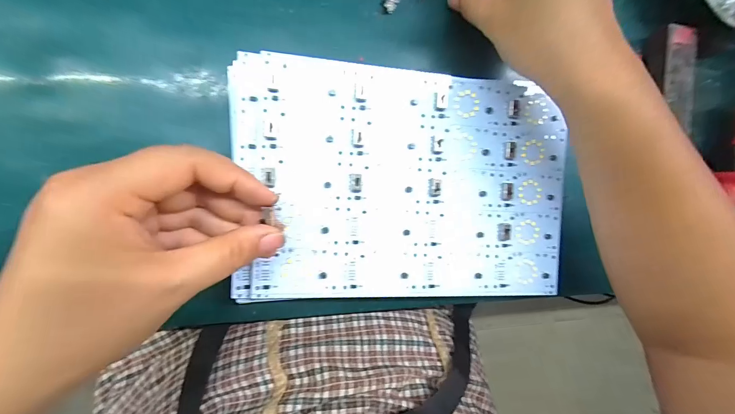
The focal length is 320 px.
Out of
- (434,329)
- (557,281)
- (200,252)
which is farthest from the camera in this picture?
(434,329)

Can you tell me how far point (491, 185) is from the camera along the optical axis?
0.811 feet

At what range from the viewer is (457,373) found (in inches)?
10.58

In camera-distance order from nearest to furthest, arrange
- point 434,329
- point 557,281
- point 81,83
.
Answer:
point 81,83 → point 557,281 → point 434,329

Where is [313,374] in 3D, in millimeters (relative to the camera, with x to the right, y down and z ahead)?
(-41, 126, 237)

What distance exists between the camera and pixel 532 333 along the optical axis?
116.1 cm

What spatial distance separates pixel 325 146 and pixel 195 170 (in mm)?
97

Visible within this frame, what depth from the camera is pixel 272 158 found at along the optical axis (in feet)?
0.70

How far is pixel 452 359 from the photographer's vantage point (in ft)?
0.90

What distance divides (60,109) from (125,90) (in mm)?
41

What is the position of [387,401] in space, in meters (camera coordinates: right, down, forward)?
(0.015, 0.145, 0.236)

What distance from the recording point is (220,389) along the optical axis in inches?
9.29

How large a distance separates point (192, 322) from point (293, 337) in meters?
0.08

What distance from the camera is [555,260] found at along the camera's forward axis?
0.26 meters

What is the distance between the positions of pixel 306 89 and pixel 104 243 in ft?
0.48

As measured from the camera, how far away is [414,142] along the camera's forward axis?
9.22 inches

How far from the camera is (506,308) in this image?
1219mm

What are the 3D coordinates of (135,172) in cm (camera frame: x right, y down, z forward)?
(-9.2, -1.4, 12.6)

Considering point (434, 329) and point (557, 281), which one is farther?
point (434, 329)

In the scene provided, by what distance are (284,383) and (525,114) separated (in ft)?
0.91

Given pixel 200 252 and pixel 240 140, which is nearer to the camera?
pixel 200 252

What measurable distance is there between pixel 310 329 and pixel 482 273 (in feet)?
0.49

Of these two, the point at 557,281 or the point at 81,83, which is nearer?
the point at 81,83
